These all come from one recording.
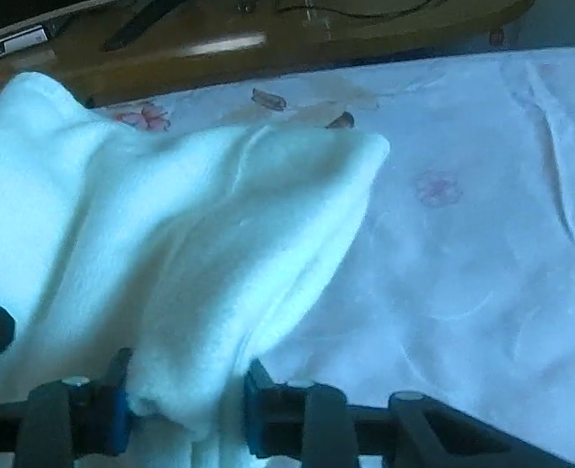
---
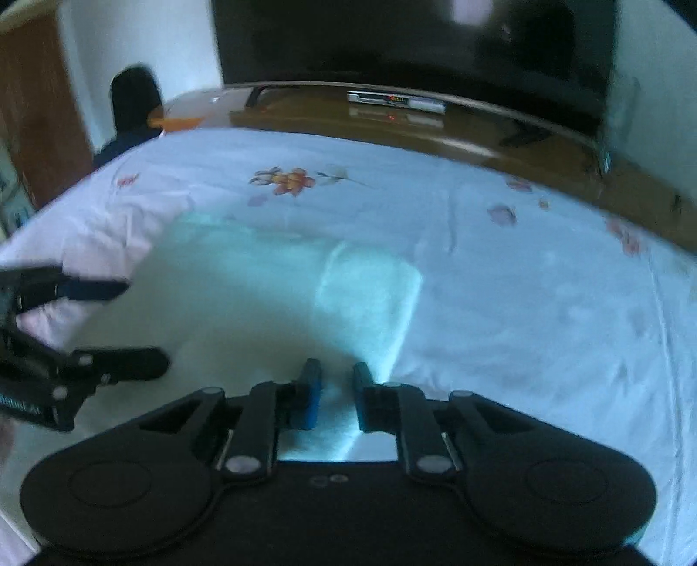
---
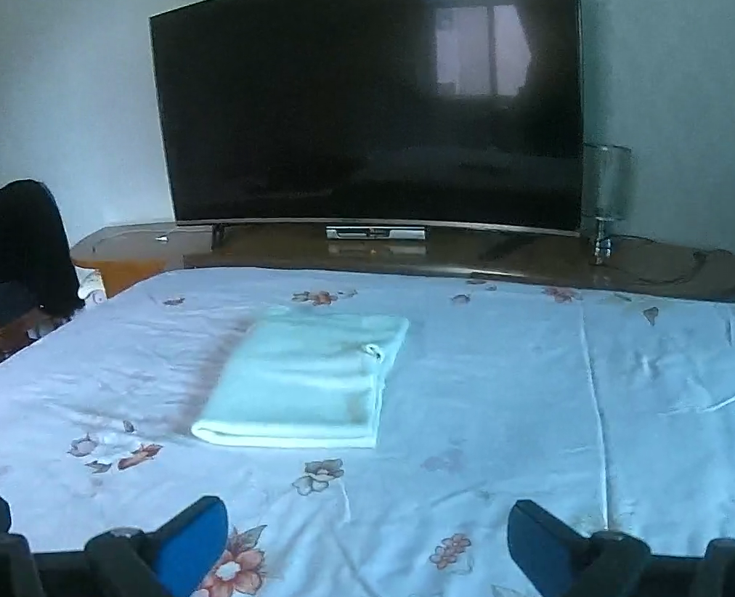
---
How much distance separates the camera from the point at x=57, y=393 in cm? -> About 57.7 centimeters from the camera.
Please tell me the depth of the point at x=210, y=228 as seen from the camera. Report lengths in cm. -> It's roughly 167.0 centimeters from the lens.
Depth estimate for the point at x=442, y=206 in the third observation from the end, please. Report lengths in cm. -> Around 24.3 centimeters.
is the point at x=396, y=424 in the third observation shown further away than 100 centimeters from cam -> nope
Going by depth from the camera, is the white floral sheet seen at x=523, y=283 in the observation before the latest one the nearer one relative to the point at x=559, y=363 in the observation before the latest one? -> nope
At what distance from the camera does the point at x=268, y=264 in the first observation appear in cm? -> It's about 13.3 centimeters away.
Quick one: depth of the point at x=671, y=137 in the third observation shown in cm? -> Approximately 128.3 centimeters.
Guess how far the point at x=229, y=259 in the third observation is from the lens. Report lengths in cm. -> 143.7 centimeters from the camera.
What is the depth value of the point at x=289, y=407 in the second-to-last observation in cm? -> Its depth is about 10.1 centimeters.
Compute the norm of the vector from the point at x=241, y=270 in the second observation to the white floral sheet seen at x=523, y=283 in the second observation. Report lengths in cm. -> About 20.0 centimeters.
